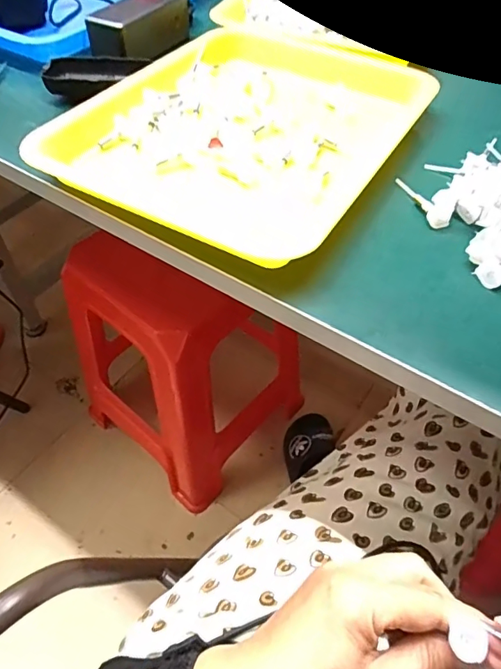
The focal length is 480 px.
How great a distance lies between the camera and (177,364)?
2.195 feet

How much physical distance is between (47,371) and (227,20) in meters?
0.893

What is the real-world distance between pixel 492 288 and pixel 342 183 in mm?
144

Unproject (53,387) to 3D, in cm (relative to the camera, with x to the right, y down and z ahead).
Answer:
(-46.9, 12.6, 115.1)

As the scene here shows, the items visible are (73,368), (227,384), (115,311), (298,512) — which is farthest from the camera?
(73,368)

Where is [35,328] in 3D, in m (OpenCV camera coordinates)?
(-0.557, -0.016, 1.253)

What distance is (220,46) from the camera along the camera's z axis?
0.528 meters

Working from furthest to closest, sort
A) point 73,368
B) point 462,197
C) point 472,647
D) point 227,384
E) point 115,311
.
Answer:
point 73,368 > point 227,384 > point 115,311 > point 462,197 > point 472,647

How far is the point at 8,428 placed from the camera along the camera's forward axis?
1.074 m

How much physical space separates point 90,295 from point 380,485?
0.512 meters

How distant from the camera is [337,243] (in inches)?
14.15

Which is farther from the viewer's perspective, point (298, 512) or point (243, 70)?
point (243, 70)

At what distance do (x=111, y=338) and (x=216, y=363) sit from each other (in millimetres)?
222

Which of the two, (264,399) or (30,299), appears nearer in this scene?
(264,399)

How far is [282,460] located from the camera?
1031 mm

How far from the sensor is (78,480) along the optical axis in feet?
3.316

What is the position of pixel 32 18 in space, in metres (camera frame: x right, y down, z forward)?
(-0.278, -0.402, 0.615)

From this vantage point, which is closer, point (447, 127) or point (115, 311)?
point (447, 127)

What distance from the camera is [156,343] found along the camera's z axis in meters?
0.668

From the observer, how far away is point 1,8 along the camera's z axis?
58.6cm

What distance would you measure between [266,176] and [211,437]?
21.41 inches

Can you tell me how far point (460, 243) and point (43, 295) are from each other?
3.590ft

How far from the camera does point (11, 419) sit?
3.578 feet
